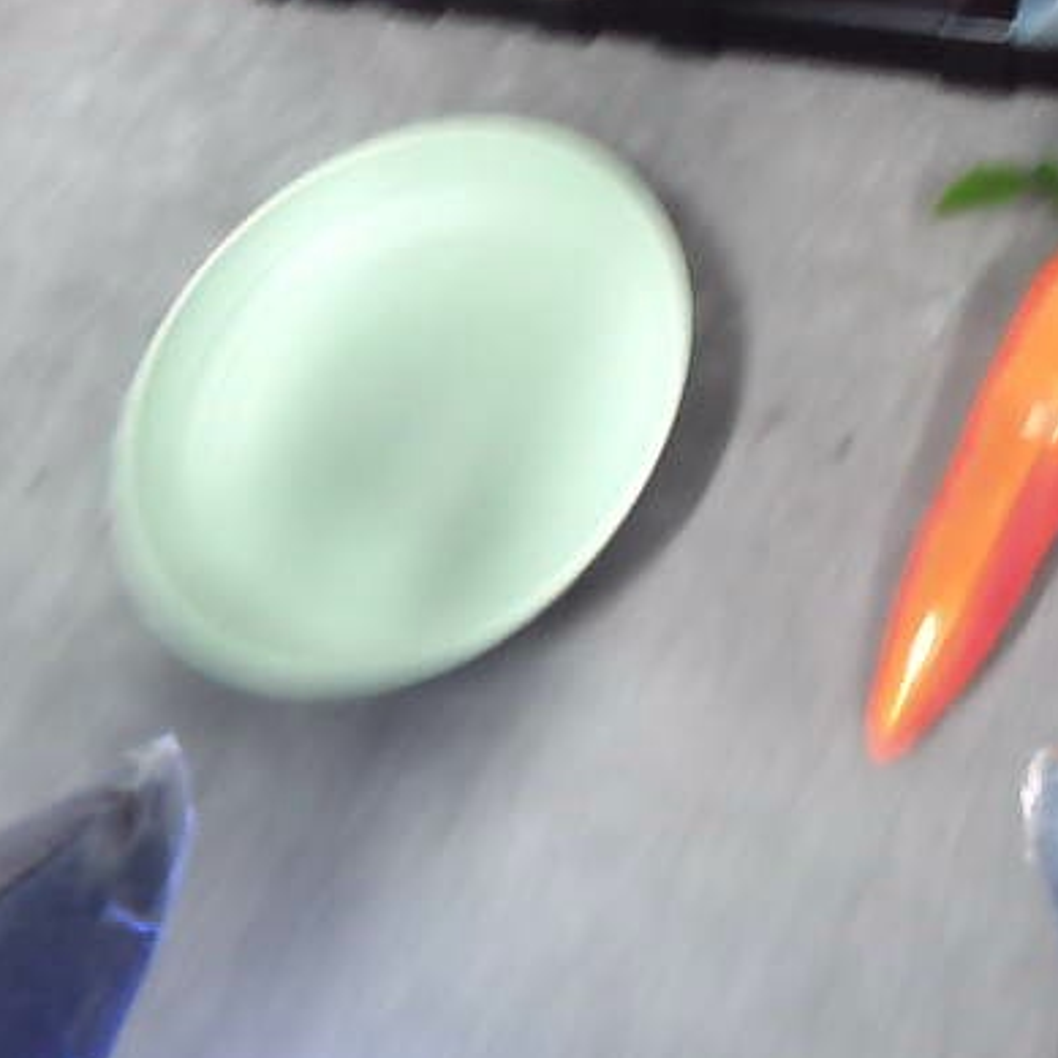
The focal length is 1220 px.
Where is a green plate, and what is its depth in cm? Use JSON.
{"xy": [398, 409], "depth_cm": 41.8}
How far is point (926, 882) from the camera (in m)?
0.308
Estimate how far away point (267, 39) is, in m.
0.515
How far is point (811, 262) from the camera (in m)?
0.389
